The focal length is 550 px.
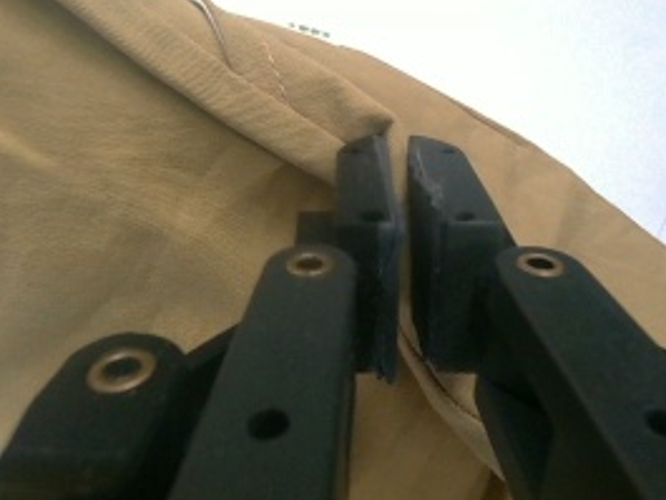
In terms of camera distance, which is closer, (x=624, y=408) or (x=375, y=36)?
(x=624, y=408)

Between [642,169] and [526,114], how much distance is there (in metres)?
0.058

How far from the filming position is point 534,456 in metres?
0.072

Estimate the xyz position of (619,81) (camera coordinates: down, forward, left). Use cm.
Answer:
(-8.3, 26.0, -14.1)

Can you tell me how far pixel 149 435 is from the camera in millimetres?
57

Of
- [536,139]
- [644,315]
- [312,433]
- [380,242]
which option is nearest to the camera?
[312,433]

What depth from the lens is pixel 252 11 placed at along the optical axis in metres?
0.227

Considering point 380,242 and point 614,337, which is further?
point 380,242

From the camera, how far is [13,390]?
5.40 inches

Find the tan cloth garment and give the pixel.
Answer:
(76, 187)

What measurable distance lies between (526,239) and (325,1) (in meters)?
0.136

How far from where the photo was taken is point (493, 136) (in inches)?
8.63

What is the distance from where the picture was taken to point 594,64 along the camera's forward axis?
0.858 ft

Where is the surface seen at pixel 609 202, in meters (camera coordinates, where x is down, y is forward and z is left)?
(-0.020, 0.223, -0.116)

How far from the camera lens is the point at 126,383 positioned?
0.065 m

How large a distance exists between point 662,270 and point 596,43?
5.02 inches

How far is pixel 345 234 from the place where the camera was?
9.1 centimetres

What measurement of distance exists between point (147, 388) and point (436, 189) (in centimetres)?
5.9
